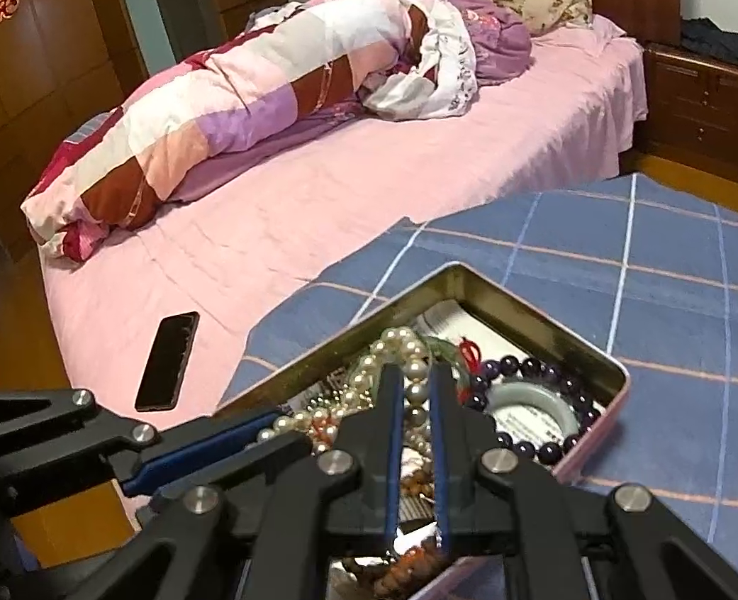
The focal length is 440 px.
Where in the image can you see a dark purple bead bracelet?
(537,369)

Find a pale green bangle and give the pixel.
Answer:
(532, 410)

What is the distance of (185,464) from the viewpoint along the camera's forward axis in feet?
0.38

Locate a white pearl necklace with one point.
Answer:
[400, 350]

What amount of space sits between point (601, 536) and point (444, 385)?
55 millimetres

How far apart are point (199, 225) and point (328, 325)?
58.5cm

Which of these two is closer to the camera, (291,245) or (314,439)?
(314,439)

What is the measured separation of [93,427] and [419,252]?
29.7 cm

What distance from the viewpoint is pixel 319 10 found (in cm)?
84.5

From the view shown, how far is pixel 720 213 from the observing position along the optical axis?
0.999 feet

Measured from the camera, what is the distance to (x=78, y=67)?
75.01 inches

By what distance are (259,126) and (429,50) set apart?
480 mm

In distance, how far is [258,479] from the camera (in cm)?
11.4

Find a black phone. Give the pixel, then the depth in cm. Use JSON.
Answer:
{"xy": [167, 361], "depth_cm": 54.8}

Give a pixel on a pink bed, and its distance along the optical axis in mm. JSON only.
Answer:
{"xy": [316, 208], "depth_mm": 743}

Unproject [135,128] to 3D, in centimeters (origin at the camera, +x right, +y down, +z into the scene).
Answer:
(-52.3, -36.0, 80.2)

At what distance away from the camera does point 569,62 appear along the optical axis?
1.11 m

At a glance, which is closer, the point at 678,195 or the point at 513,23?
the point at 678,195

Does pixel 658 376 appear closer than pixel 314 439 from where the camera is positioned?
No

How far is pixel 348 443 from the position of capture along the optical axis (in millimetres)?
92

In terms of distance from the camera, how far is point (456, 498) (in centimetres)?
7.3

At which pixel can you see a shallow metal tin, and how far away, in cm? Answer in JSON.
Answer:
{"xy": [606, 369], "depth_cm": 21.5}

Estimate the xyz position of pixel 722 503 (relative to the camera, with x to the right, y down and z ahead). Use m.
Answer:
(0.194, 0.122, 0.164)
